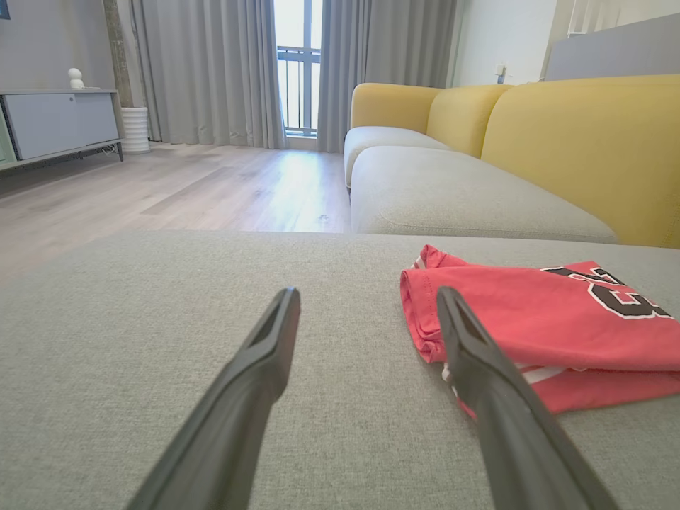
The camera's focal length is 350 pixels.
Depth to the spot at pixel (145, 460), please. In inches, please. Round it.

~7 in

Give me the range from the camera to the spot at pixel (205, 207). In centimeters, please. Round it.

~178 cm

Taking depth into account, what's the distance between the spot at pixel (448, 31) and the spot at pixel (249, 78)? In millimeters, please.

~1949 mm

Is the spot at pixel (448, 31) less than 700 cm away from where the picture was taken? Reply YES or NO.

YES

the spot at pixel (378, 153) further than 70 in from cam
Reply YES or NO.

NO

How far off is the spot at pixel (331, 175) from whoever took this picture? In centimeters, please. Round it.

~267 cm

